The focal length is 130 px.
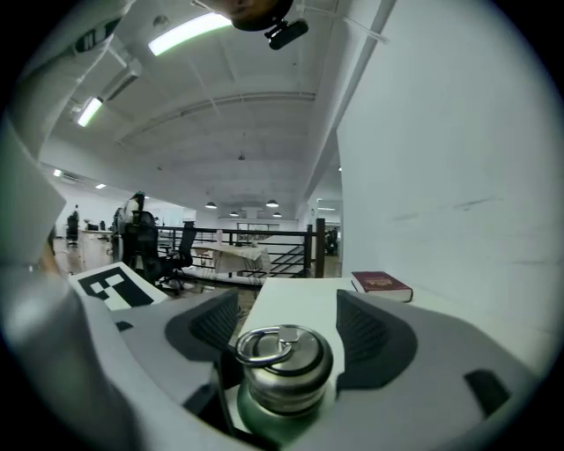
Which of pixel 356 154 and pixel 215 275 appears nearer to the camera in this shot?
pixel 356 154

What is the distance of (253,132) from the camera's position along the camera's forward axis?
3086mm

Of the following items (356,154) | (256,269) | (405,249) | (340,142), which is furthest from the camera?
(256,269)

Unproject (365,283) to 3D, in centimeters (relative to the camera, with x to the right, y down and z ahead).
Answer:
(27.1, 19.4, 39.0)

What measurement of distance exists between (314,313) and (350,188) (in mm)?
1034

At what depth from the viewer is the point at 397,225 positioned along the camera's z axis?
520 mm

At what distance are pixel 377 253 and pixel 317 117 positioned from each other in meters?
2.381

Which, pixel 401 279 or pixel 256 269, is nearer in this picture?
pixel 401 279

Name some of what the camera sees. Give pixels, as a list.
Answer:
- round brushed-steel lid (285,363)
- small wire ring (263,343)

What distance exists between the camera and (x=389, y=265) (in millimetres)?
556

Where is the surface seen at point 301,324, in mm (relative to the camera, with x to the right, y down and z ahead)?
(38, 228, 264)

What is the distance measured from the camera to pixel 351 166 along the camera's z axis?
3.307 feet

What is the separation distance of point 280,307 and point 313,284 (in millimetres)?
222

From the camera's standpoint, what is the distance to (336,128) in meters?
1.265

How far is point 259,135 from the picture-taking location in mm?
3208

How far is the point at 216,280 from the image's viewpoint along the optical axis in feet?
7.428

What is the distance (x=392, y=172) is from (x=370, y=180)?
0.692 feet

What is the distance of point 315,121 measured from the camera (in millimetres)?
2052
